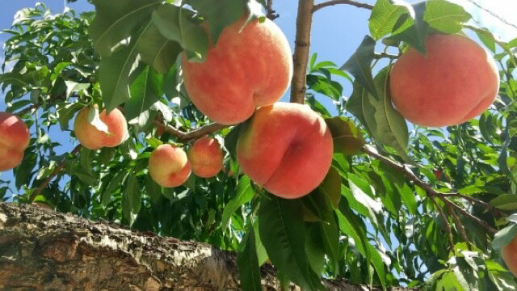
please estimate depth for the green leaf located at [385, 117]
approx. 23.9 inches
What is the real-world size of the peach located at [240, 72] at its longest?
approx. 3.2 inches
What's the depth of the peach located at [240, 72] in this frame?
approx. 22.2 inches
